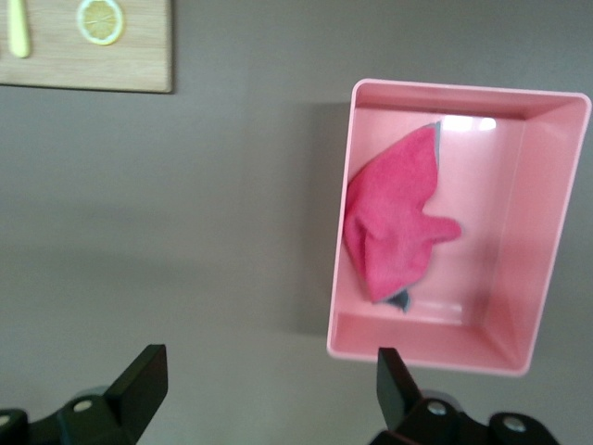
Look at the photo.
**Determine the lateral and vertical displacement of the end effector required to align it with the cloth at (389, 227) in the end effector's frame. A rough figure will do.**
right 132 mm, up 19 mm

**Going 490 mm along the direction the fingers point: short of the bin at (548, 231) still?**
no

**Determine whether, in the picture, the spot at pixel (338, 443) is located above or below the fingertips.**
below

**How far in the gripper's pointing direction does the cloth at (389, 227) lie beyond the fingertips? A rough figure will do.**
307 mm

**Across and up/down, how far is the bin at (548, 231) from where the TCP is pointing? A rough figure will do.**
right 295 mm, up 24 mm

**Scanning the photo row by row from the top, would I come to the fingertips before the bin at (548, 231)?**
no

